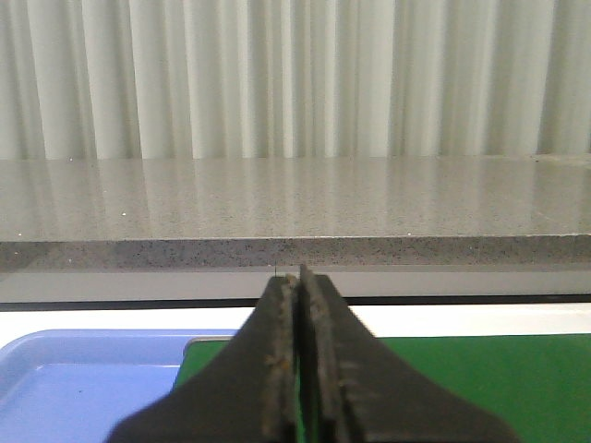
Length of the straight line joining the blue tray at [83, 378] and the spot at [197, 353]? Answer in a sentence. The distance of the blue tray at [83, 378] from the spot at [197, 353] is about 15.9 cm.
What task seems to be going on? A dark, pointed tool seems to be reaching over the work area, but the exact task isn't clear.
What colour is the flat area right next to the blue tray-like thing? Green
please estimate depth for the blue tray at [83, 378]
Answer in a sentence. Seen from the camera, the blue tray at [83, 378] lies at a depth of 44.8 cm.
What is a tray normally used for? A tray is normally used for holding or carrying things.
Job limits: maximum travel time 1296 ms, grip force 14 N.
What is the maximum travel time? The maximum travel time is 1296 ms.
